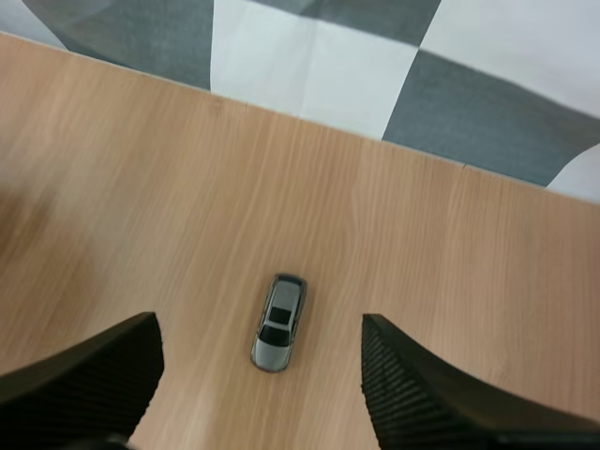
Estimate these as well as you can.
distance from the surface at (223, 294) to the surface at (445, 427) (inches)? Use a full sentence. distance from the surface at (223, 294) to the surface at (445, 427) is roughly 9 inches
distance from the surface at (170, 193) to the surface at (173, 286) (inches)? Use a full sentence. distance from the surface at (170, 193) to the surface at (173, 286) is roughly 3 inches
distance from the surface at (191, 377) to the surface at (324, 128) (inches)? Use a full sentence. distance from the surface at (191, 377) to the surface at (324, 128) is roughly 9 inches
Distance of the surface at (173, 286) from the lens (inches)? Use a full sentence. The z-distance from the camera to the surface at (173, 286) is 10 inches.
